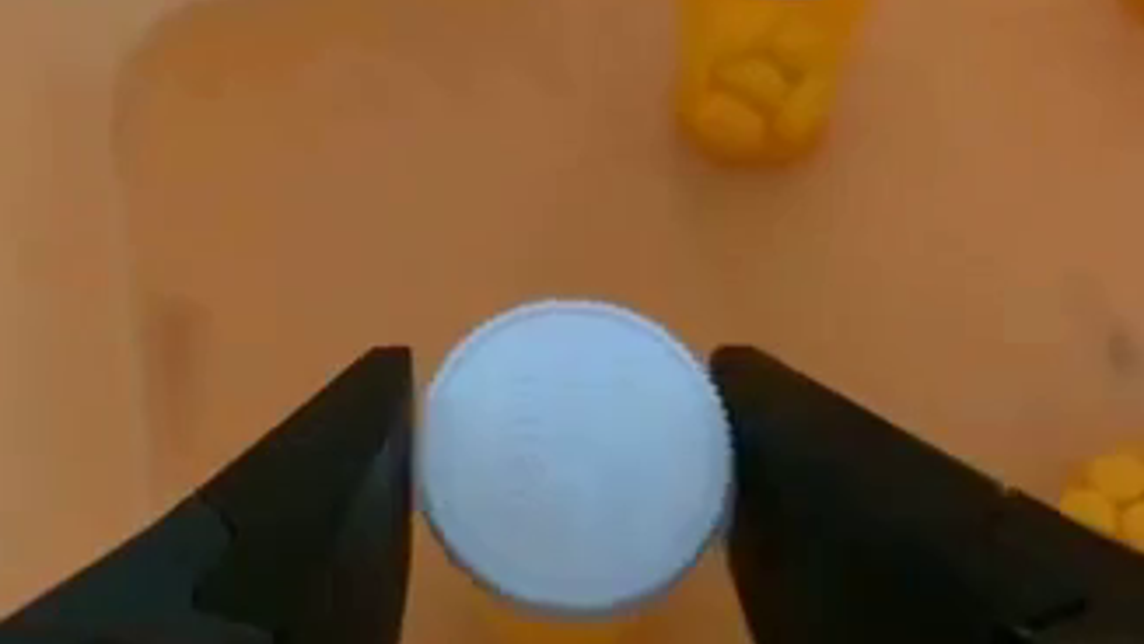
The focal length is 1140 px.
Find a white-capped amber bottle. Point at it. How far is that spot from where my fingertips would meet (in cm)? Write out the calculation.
Where the fingertips would meet: pixel (559, 387), depth ≈ 10.9 cm
White-capped amber bottle: pixel (572, 439), depth ≈ 9.1 cm
Forward = object depth - fingertip depth = 9.1 - 10.9 = -1.8 cm
Right of the fingertips ≈ -0.1 cm
Down from the fingertips ≈ 0.1 cm
Distance = sqrt(forward^2 + right^2 + down^2) = sqrt((-1.8)^2 + (-0.1)^2 + 0.1^2) = 1.8 cm
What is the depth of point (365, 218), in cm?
17.1
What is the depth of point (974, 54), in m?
0.164
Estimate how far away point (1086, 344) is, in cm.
14.7
